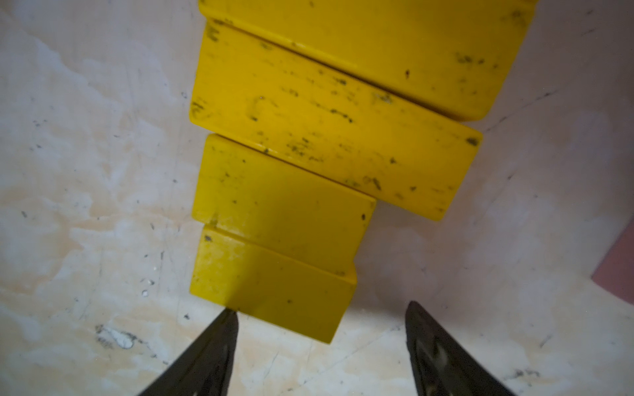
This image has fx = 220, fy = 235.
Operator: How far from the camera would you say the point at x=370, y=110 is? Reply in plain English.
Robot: Somewhere near 6.9 cm.
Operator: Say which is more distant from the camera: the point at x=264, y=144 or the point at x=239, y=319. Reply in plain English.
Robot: The point at x=239, y=319, by depth.
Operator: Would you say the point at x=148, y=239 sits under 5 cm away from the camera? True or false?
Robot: false
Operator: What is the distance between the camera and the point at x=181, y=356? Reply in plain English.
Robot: Estimated at 7.0 cm.
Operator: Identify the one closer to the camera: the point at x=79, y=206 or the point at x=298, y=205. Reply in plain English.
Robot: Pretty sure it's the point at x=298, y=205.
